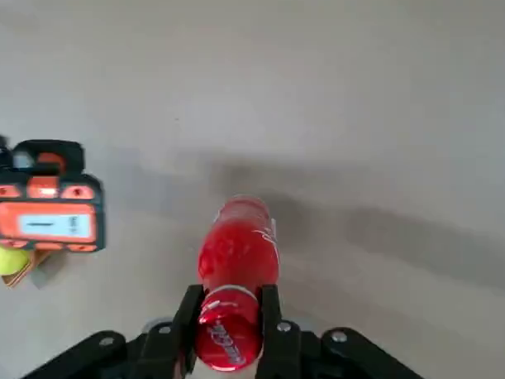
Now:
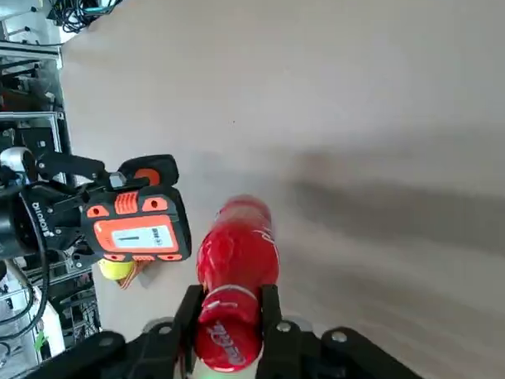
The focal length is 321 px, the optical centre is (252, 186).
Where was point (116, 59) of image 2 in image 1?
[39, 27]
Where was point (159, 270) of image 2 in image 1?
[61, 266]
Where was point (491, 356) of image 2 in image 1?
[383, 344]
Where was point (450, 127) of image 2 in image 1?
[374, 153]
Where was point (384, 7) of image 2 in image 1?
[333, 42]
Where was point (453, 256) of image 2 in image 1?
[364, 262]
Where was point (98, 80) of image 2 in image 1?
[9, 44]
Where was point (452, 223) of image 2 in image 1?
[366, 233]
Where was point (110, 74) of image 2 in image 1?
[27, 41]
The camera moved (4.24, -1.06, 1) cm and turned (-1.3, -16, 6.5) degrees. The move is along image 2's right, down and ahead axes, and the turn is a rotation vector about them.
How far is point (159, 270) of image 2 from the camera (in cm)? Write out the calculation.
Same point in image 1: (61, 266)
Lens distortion: small
Corrected for the turn = (61, 266) rotated by (1.3, 16, -6.5) degrees = (176, 264)
Shift in x = 176 - 159 = 17 px
Pixels from centre = 176 - 252 = -76 px
Depth = (focal length * move right - pixels from centre * move ahead) / shift = (321 * 4.24 - (-76) * 1) / 17 = (1361.04 - (-76)) / 17 = 1437.04 / 17 = 84.5 cm
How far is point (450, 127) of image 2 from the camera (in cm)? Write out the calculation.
Same point in image 1: (374, 153)
Lens distortion: small
Corrected for the turn = (374, 153) rotated by (1.3, 16, -6.5) degrees = (486, 118)
Shift in x = 486 - 450 = 36 px
Pixels from centre = 486 - 252 = 234 px
Depth = (focal length * move right - pixels from centre * move ahead) / shift = (321 * 4.24 - 234 * 1) / 36 = (1361.04 - 234) / 36 = 1127.04 / 36 = 31.3 cm
